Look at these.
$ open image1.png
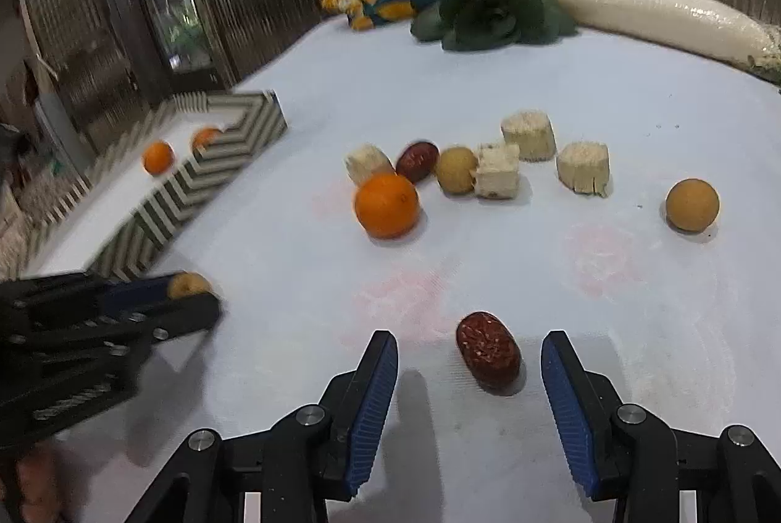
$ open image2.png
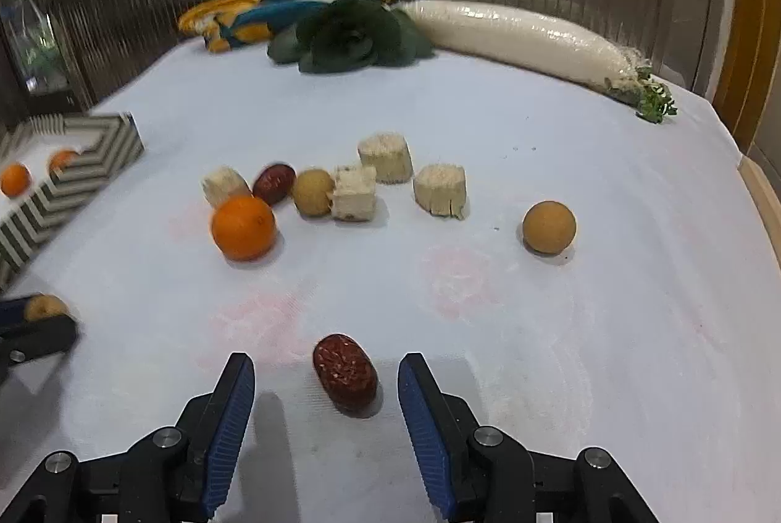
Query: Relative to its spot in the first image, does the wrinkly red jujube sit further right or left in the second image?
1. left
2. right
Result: 1.
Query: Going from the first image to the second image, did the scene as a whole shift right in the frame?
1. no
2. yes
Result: 1.
